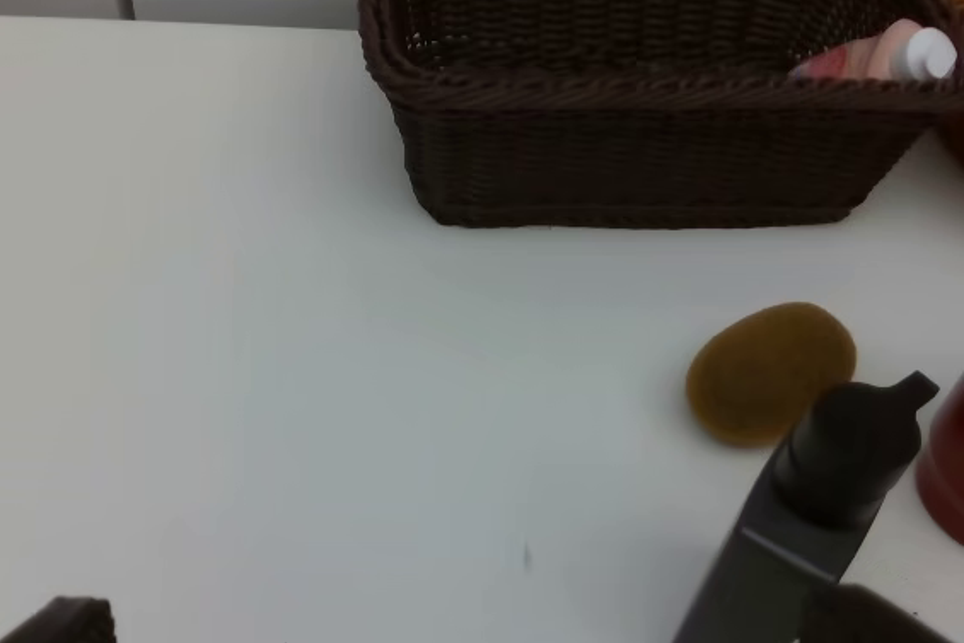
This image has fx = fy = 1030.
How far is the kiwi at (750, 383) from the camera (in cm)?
47.5
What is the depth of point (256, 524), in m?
0.471
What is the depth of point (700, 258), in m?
0.605
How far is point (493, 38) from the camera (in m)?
0.715
